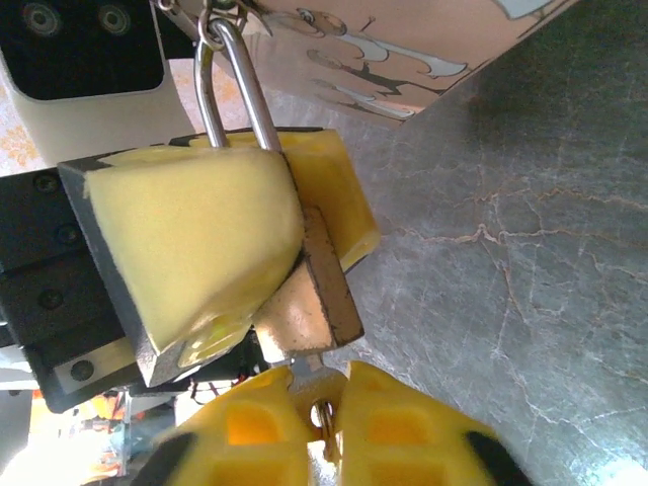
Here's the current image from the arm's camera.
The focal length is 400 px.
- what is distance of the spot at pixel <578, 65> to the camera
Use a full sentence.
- From where the picture was taken, the spot at pixel <578, 65> is about 145 mm away.
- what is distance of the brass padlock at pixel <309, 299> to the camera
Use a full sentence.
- From where the picture was taken, the brass padlock at pixel <309, 299> is about 71 mm away.
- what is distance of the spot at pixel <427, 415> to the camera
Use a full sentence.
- From where the picture was taken, the spot at pixel <427, 415> is about 69 mm away.
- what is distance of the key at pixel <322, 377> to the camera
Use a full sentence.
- From where the picture was taken, the key at pixel <322, 377> is about 84 mm away.
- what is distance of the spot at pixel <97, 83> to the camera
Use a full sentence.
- From where the picture was taken, the spot at pixel <97, 83> is about 117 mm away.
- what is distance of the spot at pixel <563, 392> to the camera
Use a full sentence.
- From where the picture was taken, the spot at pixel <563, 392> is about 141 mm away.
